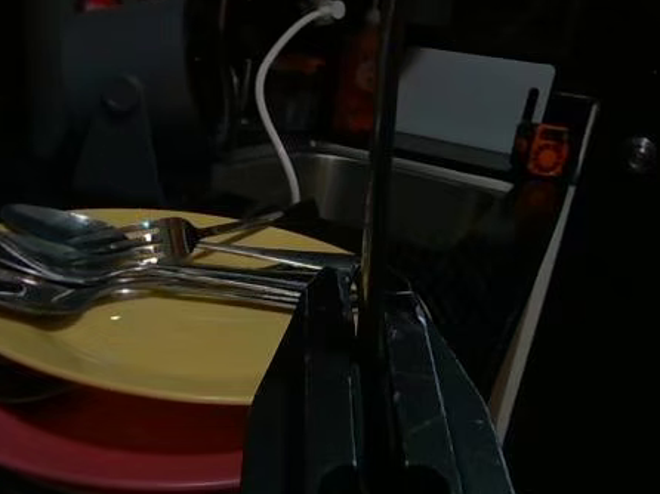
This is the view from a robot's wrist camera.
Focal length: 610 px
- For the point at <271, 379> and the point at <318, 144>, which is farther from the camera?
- I think the point at <318, 144>.
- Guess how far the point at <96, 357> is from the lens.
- About 22.3 centimeters.
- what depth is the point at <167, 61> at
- Somewhere near 43.9 centimeters.
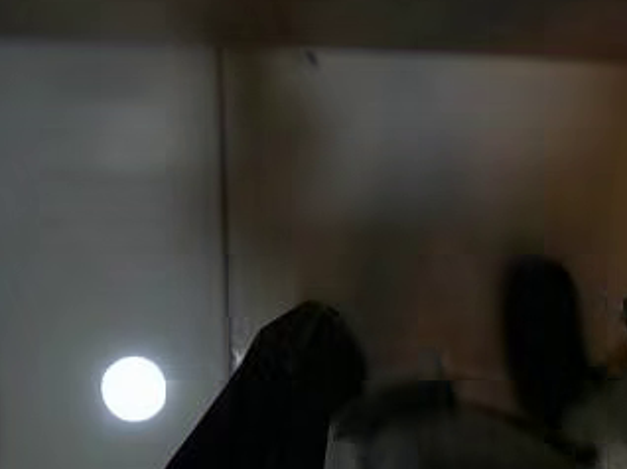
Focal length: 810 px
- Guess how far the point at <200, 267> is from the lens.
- About 62.6 centimeters.
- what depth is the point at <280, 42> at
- Somewhere near 60.1 centimeters.
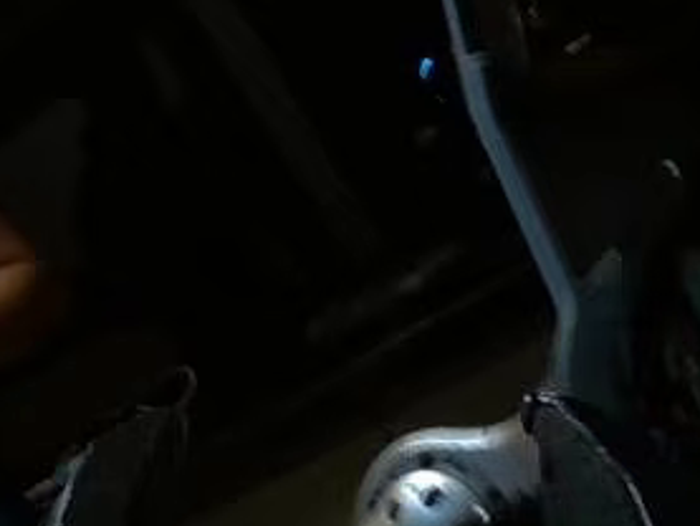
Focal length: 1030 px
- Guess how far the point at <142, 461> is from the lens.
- About 9.2 centimeters.
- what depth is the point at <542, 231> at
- Somewhere near 16.9 centimeters.
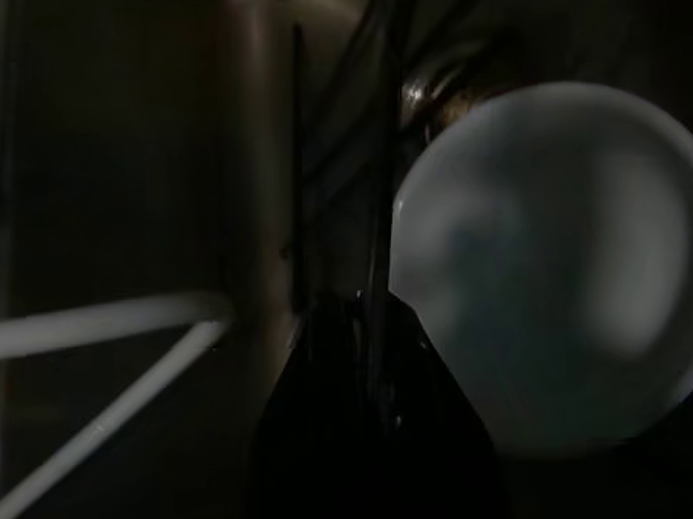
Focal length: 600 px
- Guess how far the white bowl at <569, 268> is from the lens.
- About 22.4 centimeters.
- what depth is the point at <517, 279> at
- Somewhere near 23.8 centimeters.
